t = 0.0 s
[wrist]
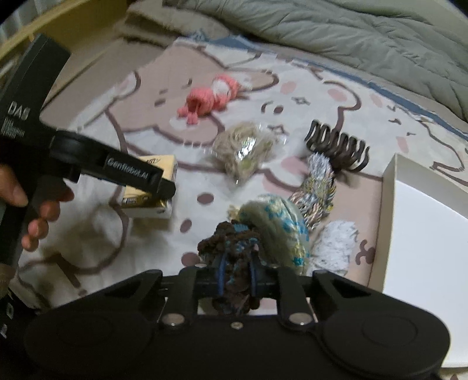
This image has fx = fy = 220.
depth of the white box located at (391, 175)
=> 0.245m
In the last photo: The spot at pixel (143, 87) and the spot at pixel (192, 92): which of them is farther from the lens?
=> the spot at pixel (143, 87)
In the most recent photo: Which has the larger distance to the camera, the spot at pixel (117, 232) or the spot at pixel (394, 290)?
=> the spot at pixel (117, 232)
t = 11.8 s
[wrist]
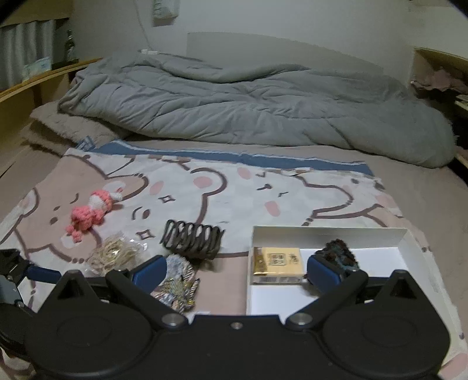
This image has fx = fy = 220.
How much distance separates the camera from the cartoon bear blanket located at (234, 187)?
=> 0.486m
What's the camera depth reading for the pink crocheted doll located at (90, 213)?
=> 0.354m
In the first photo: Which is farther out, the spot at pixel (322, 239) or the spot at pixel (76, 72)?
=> the spot at pixel (76, 72)
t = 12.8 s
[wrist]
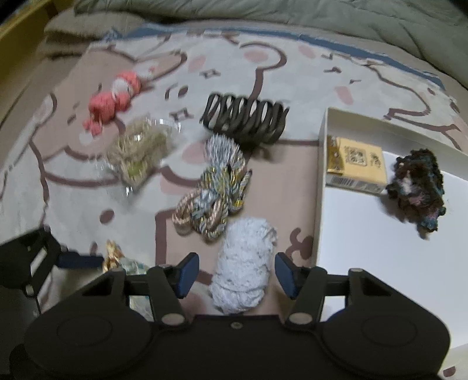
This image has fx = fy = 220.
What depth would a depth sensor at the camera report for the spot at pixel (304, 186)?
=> 0.230m
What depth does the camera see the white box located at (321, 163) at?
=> 0.200m
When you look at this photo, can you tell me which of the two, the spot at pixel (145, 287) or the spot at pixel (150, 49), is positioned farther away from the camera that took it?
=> the spot at pixel (150, 49)
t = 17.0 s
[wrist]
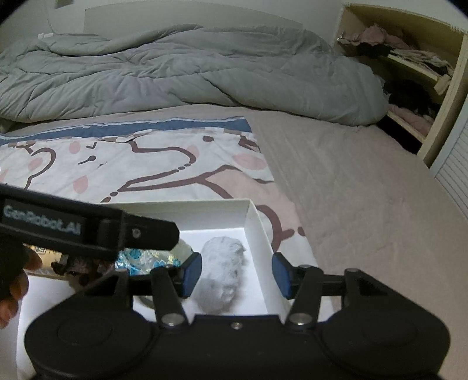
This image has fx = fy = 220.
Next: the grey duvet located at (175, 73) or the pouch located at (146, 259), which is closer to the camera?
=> the pouch
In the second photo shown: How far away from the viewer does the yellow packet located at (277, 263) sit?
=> 0.304m
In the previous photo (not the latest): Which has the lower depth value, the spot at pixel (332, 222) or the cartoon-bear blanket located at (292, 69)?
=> the spot at pixel (332, 222)
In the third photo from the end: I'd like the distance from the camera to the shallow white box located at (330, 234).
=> 0.343m
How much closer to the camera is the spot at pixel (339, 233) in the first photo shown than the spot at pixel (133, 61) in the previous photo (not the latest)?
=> 0.158m
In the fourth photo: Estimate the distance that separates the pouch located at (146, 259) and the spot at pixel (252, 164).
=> 0.257m
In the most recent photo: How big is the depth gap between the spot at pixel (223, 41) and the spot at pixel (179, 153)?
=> 0.318m
